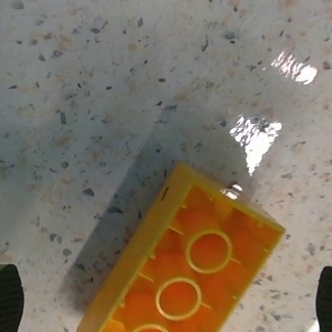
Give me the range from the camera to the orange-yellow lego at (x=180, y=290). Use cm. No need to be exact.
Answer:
I'd say 11 cm.
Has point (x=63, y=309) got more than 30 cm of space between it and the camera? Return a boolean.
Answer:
False
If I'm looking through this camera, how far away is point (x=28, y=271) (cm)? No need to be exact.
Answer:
That's 13 cm.
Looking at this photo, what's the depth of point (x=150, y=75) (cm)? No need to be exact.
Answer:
Estimated at 12 cm.
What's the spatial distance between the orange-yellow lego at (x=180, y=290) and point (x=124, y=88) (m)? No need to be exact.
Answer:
Around 0.06 m.
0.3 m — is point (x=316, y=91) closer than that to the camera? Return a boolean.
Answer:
True
